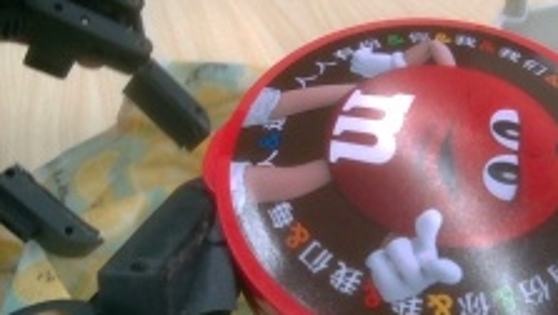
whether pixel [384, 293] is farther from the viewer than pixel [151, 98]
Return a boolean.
False
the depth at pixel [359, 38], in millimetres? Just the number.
105
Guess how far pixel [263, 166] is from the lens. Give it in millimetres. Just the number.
86
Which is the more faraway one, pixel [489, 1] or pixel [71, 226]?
pixel [489, 1]
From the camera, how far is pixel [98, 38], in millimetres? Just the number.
238
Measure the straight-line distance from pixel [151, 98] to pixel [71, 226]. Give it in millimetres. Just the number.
71
